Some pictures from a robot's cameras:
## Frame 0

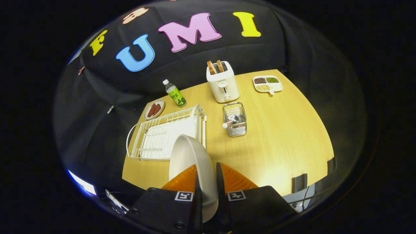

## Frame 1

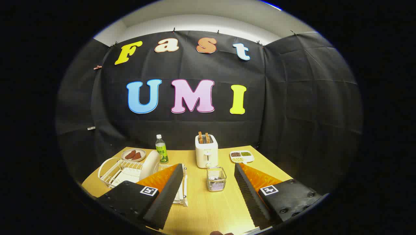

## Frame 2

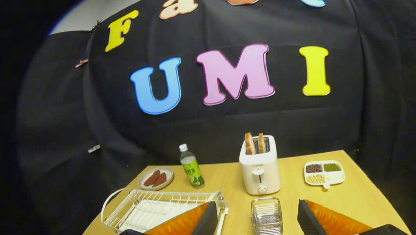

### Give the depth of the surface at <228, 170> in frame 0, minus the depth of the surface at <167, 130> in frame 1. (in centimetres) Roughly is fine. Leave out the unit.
-71

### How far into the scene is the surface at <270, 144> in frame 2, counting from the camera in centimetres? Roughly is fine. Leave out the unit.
54

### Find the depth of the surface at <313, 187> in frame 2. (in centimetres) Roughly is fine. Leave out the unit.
43

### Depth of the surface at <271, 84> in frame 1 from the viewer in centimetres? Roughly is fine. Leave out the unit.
93

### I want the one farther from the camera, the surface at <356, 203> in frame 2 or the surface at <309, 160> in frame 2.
surface at <309, 160> in frame 2

